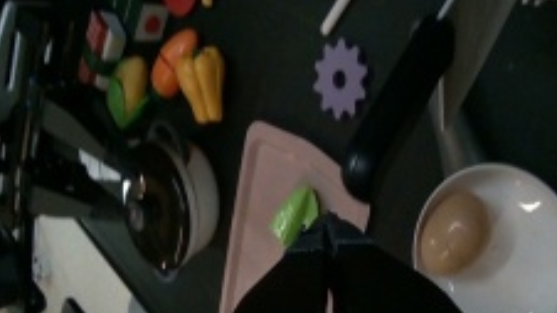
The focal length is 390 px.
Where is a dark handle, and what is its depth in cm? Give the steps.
Position in the image: (430, 52)
Opposite edges: (380, 96), (418, 118)
Size in pixels = sqrt((418 - 380)^2 + (118 - 96)^2) = 44 px
Actual size ≈ 1.4 cm
Distance = focal length * actual size / size in pixels = 390 * 1.4 / 44 = 12.4 cm
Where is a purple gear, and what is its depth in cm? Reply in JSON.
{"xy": [341, 72], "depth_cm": 34.6}
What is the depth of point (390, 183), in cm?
34.2
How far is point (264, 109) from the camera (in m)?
0.401
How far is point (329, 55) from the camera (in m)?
0.344
